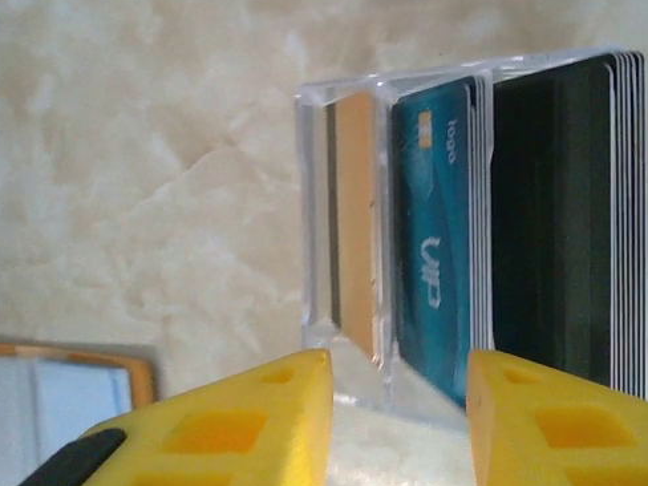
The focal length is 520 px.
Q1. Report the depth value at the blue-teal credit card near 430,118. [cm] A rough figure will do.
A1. Estimated at 15 cm.

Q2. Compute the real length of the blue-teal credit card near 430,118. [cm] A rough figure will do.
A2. Approximately 9 cm.

